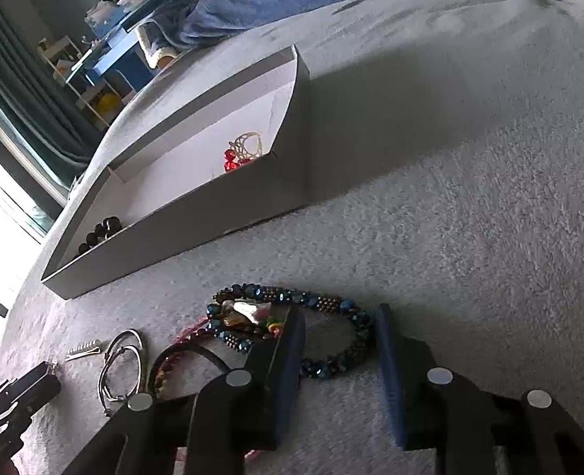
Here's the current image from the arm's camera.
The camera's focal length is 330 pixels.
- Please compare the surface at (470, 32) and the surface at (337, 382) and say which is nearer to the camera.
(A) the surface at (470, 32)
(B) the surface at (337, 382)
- B
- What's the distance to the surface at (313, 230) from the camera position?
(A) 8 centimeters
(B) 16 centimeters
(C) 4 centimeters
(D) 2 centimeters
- B
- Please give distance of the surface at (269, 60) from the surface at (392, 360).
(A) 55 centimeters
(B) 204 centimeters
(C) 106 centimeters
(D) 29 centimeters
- D
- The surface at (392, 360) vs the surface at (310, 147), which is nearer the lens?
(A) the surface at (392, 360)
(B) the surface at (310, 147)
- A
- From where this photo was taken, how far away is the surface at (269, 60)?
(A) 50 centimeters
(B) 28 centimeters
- B
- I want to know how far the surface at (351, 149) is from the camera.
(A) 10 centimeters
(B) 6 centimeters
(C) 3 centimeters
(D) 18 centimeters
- D
